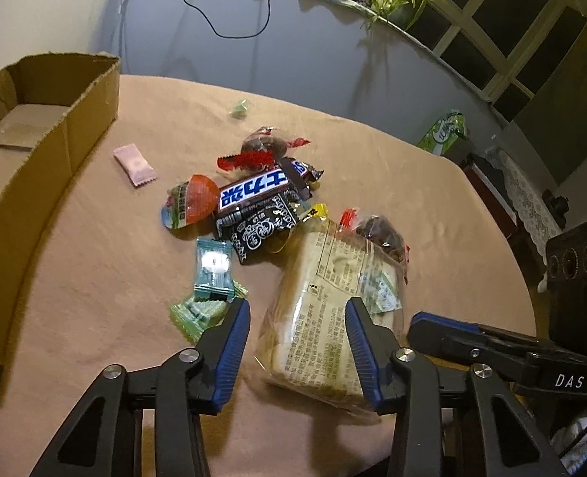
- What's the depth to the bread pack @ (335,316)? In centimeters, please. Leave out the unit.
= 14.2
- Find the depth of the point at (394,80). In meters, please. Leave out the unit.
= 0.727
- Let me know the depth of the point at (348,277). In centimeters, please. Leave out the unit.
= 16.5
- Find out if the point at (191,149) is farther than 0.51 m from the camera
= No
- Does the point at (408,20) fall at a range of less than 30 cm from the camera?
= No
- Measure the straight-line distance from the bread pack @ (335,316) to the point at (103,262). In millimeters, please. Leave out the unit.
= 146
